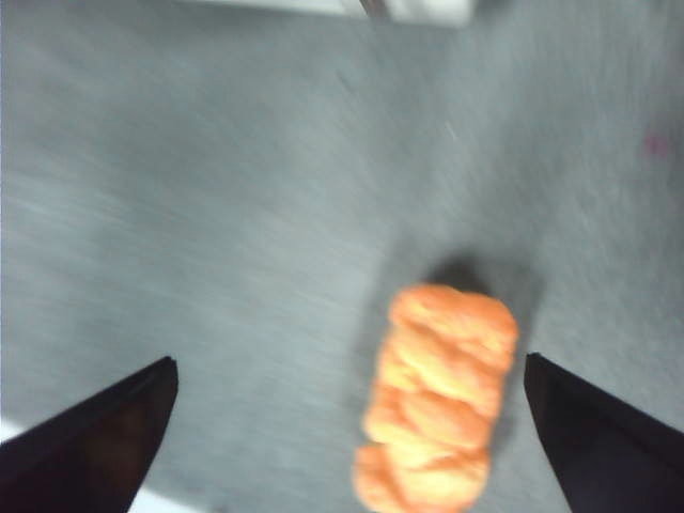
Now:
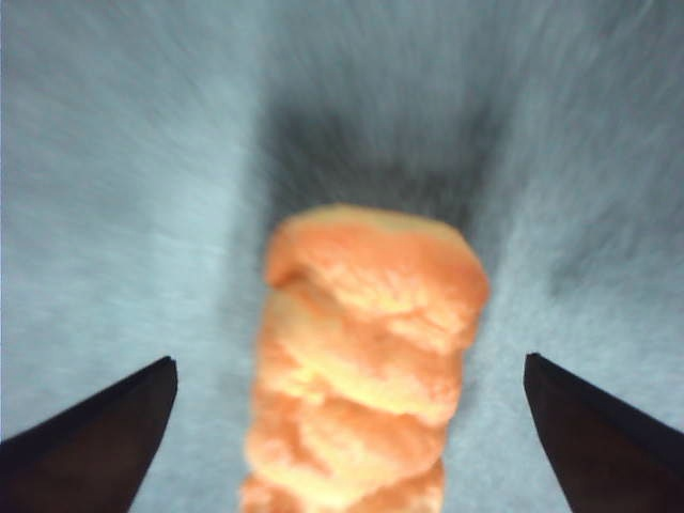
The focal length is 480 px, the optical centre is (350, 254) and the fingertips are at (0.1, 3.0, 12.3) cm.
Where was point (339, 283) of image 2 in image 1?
[432, 318]
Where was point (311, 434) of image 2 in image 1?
[408, 407]
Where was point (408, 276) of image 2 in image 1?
[471, 316]
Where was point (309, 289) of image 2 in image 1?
[415, 321]
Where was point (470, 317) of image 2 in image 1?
[505, 343]
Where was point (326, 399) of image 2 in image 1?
[419, 387]
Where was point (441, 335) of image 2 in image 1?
[489, 353]
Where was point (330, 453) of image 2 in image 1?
[418, 419]
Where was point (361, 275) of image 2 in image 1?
[445, 314]
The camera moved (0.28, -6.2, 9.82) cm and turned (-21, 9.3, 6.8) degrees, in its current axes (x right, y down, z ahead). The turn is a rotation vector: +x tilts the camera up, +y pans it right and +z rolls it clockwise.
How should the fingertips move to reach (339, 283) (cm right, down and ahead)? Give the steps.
Match in image 1: (432, 318)
Lens distortion: small
With the camera's turn undone = (432, 318) rotated by (21, -9.3, -6.8) degrees = (350, 134)
Parallax in y = 134 - 283 = -149 px
Pixels from centre = 134 - 254 = -120 px
Depth = (focal length * move down - pixels from centre * move ahead) / parallax = (480 * (-6.2) - (-120) * 9.82) / (-149) = (-2976 - (-1178.4)) / (-149) = -1797.6 / (-149) = 12.1 cm
Right of the camera = (x - centre x) * depth / focal length = (339 - 350) * 12.1 / 480 = -0.3 cm
Down from the camera = (y - centre y) * depth / focal length = (283 - 254) * 12.1 / 480 = 0.7 cm
Offset = (right, down, depth) - fingertips = (-0.3, 0.7, 12.1) - (0.1, 3.0, 12.3) = (-0.4, -2.3, -0.2) cm
Between the fingers? no
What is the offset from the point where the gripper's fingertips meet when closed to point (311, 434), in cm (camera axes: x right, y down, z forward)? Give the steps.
Match in image 1: (408, 407)
Lens distortion: small
With the camera's turn undone = (408, 407) rotated by (21, -9.3, -6.8) degrees = (335, 223)
Parallax in y = 223 - 434 = -211 px
Pixels from centre = 223 - 254 = -31 px
Depth = (focal length * move down - pixels from centre * move ahead) / parallax = (480 * (-6.2) - (-31) * 9.82) / (-211) = (-2976 - (-304.42)) / (-211) = -2671.58 / (-211) = 12.7 cm
Right of the camera = (x - centre x) * depth / focal length = (311 - 350) * 12.7 / 480 = -1.0 cm
Down from the camera = (y - centre y) * depth / focal length = (434 - 254) * 12.7 / 480 = 4.8 cm
Offset = (right, down, depth) - fingertips = (-1.0, 4.8, 12.7) - (0.1, 3.0, 12.3) = (-1.1, 1.8, 0.4) cm
Between the fingers? maybe
